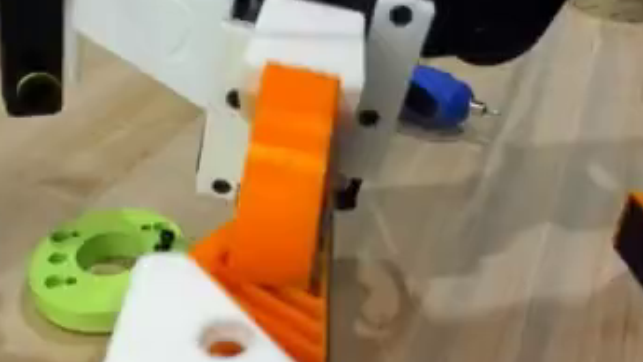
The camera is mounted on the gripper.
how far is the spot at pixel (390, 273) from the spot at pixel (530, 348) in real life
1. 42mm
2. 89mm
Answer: 2
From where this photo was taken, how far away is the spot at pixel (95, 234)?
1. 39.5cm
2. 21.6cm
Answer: 1
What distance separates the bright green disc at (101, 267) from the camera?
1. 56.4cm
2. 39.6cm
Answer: 2
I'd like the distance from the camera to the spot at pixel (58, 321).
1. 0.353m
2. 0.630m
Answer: 1
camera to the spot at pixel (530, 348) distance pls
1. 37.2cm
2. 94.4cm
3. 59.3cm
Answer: 1
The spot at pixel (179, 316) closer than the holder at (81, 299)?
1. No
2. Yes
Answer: 2
